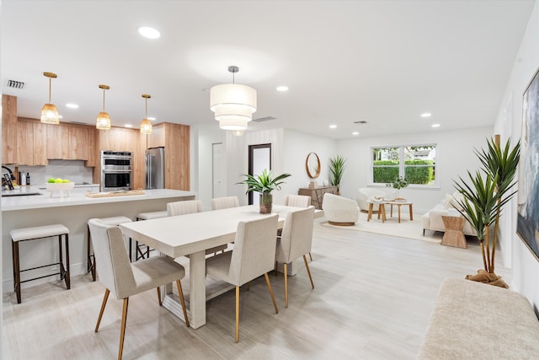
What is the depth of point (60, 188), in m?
3.377
